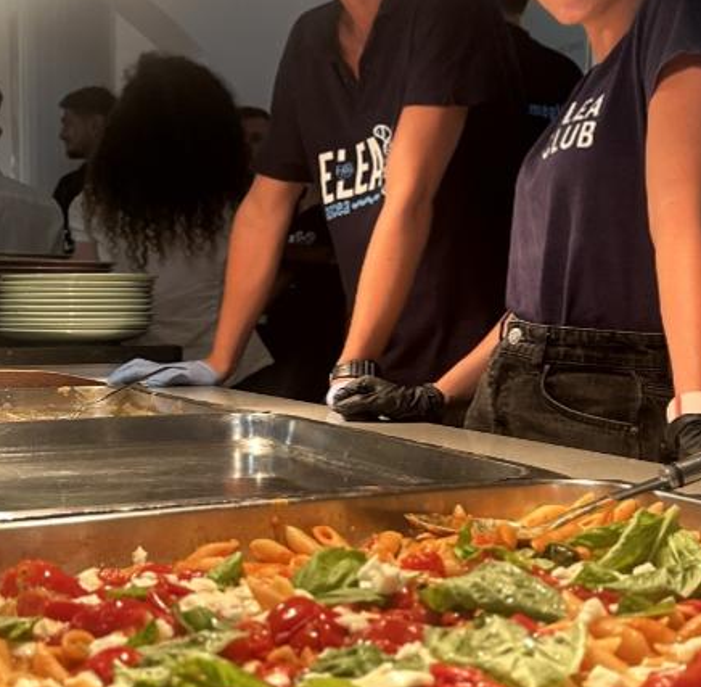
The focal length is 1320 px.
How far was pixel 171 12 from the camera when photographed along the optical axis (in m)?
6.40

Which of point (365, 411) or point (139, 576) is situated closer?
point (139, 576)

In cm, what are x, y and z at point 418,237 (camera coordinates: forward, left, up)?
(279, -14, 22)

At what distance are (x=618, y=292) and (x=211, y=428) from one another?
2.39 feet

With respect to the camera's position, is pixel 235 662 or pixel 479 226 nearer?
pixel 235 662

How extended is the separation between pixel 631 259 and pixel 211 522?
1073 millimetres

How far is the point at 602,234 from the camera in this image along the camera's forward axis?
2.26 m

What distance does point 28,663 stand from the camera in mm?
1054

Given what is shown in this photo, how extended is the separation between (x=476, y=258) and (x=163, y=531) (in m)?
1.83

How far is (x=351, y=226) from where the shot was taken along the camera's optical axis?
10.4 feet

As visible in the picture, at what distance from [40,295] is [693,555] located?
2.45m

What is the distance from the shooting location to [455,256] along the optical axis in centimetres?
309

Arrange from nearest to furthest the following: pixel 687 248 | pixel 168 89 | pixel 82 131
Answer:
pixel 687 248
pixel 168 89
pixel 82 131

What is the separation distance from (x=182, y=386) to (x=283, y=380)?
4.94 ft

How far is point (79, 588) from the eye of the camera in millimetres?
1221

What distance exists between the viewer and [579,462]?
173 centimetres

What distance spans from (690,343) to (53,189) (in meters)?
5.58

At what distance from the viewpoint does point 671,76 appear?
6.79 ft

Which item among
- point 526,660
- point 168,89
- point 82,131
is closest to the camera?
point 526,660

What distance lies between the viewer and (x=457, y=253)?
122 inches

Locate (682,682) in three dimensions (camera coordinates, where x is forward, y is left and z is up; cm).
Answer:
(86, -22, -23)

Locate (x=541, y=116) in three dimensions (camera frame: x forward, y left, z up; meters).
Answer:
(3.47, -0.50, 0.60)
